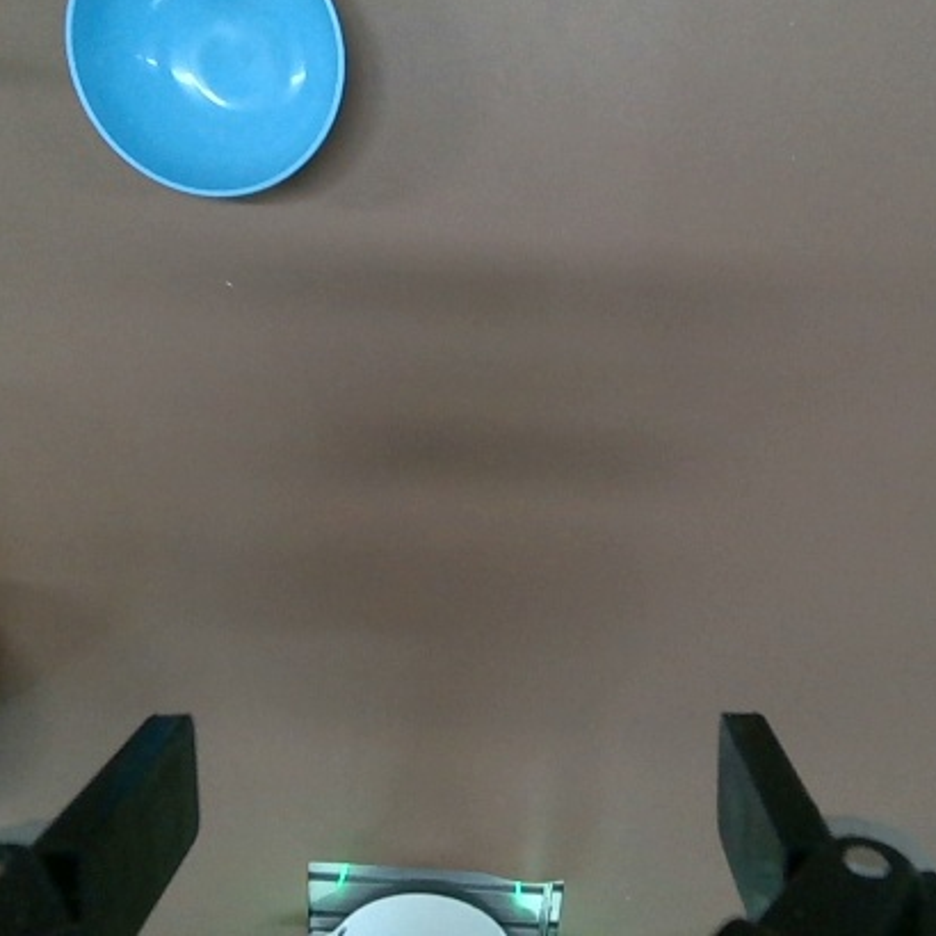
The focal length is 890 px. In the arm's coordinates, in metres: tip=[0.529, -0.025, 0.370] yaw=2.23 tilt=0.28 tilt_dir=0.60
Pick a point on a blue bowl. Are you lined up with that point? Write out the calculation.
Blue bowl: at (206, 55)
Going straight down, the gripper lands at: (506, 276)
Offset right in the picture ≈ -0.155 m
Offset up in the picture ≈ 0.124 m
Picture right, in the arm's axes = (cos(yaw), sin(yaw)) = (cos(2.23), sin(2.23)) = (-0.612, 0.790)
Picture up, in the arm's axes = (-sin(yaw), cos(yaw)) = (-0.790, -0.612)
Move = offset right × picture right + offset up × picture up = -0.155 × (-0.612, 0.790) + 0.124 × (-0.790, -0.612) = (-0.003, -0.198) m
New position = tip + move = (0.529, -0.025) + (-0.003, -0.198) = (0.526, -0.223) m
Distance to move = √((-0.003)² + (-0.198)²) = 0.198 m
Lined up (within 0.02 m)? 0.198 ≥ 0.02, so no
